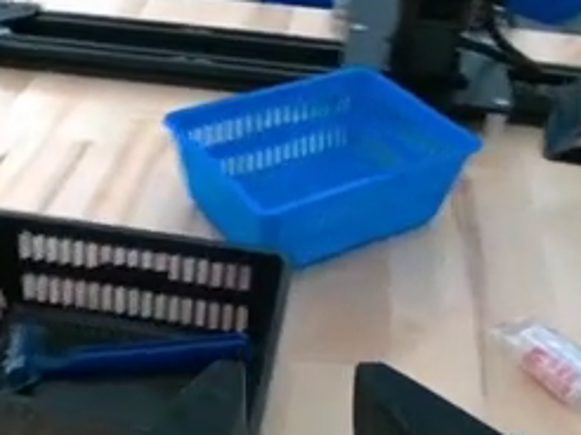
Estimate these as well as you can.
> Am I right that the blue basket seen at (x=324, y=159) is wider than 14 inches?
no
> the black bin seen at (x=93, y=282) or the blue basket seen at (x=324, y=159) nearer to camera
black bin
